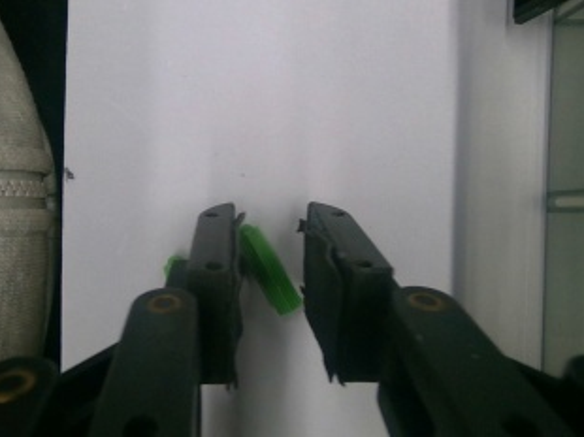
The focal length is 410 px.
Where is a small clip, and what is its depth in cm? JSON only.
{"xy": [268, 270], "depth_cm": 9.2}
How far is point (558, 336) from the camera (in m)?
0.110
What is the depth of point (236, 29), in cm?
11.2
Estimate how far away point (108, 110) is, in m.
0.113
